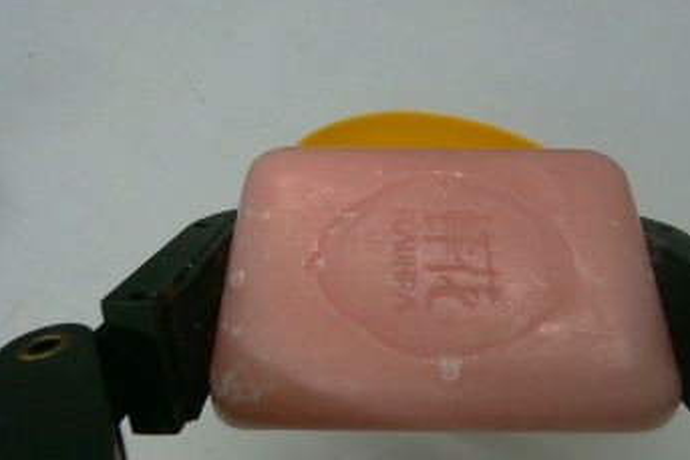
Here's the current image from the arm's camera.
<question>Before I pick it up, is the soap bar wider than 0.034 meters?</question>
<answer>yes</answer>
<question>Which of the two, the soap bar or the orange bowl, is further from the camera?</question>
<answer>the orange bowl</answer>
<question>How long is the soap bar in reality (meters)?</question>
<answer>0.074 meters</answer>
